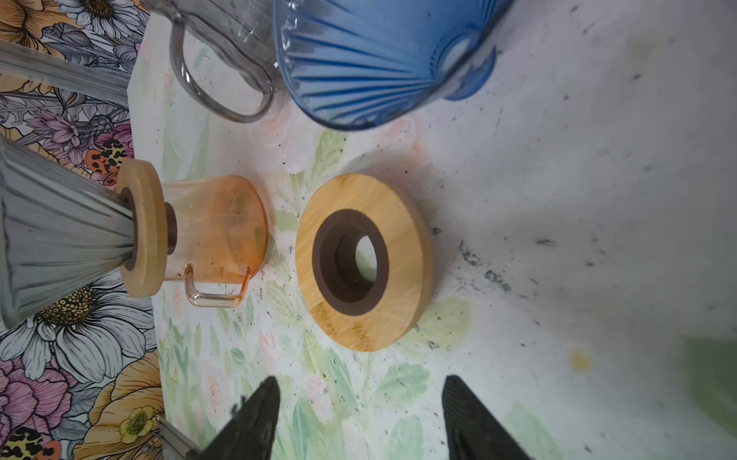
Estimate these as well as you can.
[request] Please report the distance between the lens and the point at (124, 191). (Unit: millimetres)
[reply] Approximately 195 mm.
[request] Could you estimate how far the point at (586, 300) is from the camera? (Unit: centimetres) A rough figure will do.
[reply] Approximately 11 cm.
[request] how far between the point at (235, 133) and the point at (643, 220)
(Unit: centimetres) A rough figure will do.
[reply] About 33 cm apart.
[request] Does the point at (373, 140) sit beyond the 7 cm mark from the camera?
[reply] Yes
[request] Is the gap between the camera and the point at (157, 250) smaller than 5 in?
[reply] No
